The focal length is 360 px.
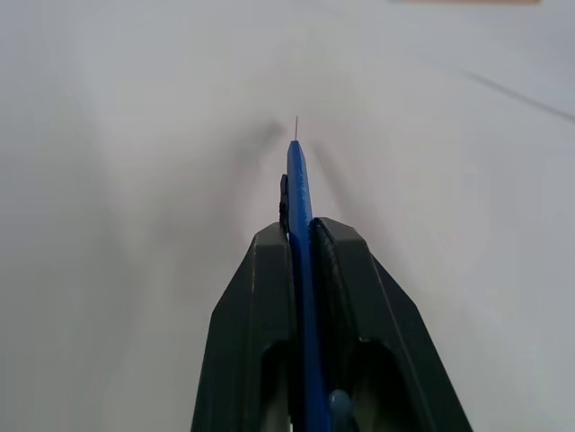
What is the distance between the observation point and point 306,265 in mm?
77

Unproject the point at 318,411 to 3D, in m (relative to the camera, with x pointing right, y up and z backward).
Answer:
(0.006, -0.035, -0.061)

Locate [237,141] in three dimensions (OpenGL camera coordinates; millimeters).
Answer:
(-22, 35, -181)

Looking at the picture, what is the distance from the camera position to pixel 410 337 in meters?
0.058

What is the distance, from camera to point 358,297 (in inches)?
2.39

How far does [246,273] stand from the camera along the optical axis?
0.068m

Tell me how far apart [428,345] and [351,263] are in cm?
1.9

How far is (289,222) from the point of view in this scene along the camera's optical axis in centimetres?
8.7

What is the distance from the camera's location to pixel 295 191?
0.311ft

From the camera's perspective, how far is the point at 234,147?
0.178m

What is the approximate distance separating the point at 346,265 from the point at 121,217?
0.104 meters

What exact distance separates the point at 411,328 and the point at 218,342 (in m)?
0.032

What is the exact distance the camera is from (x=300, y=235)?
0.269ft

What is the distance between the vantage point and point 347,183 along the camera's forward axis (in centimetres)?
18.0

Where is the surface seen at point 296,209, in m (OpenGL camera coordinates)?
(0.004, 0.000, -0.089)
